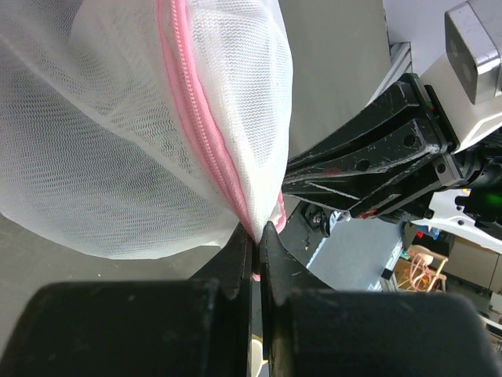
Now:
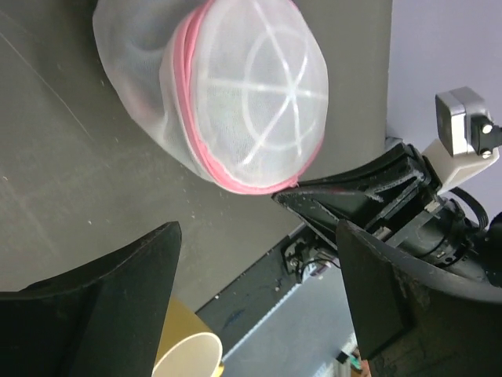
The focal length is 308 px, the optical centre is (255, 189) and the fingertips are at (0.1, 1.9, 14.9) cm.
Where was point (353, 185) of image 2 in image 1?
[349, 162]
